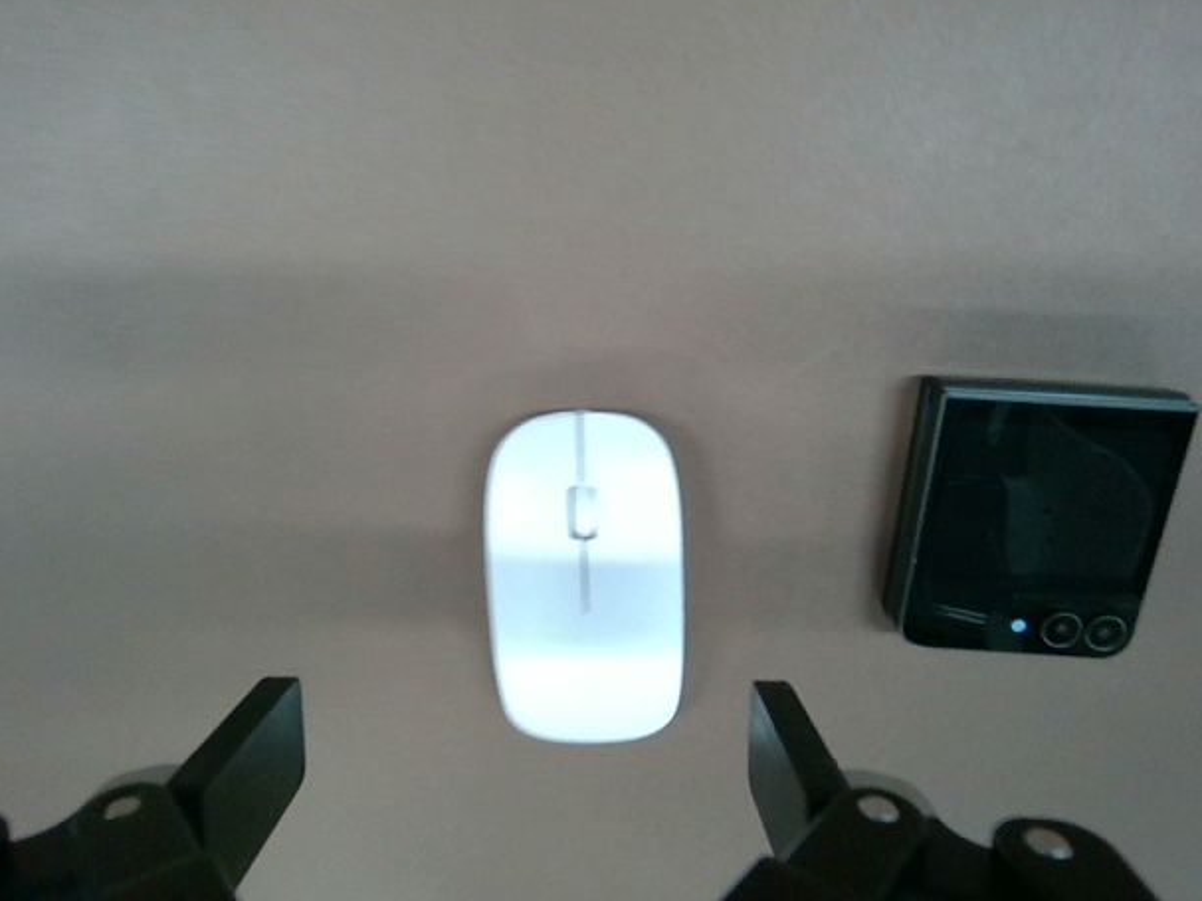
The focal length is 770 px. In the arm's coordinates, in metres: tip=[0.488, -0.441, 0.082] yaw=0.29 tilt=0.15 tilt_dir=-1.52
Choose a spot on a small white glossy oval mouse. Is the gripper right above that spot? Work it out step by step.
Small white glossy oval mouse: pixel (583, 575)
Spot straight below the gripper: (546, 596)
Offset right in the image ≈ 0.010 m
Offset up in the image ≈ 0.006 m
Image right, in the arm's axes = (cos(yaw), sin(yaw)) = (cos(0.29), sin(0.29)) = (0.958, 0.286)
Image up, in the arm's axes = (-sin(yaw), cos(yaw)) = (-0.286, 0.958)
Move = offset right * image right + offset up * image up = 0.010 * (0.958, 0.286) + 0.006 * (-0.286, 0.958) = (0.008, 0.009) m
New position = tip + move = (0.488, -0.441) + (0.008, 0.009) = (0.496, -0.432) m
Distance to move = sqrt(0.008^2 + 0.009^2) = 0.012 m
Lined up (within 0.02 m)? 0.012 < 0.02, so yes
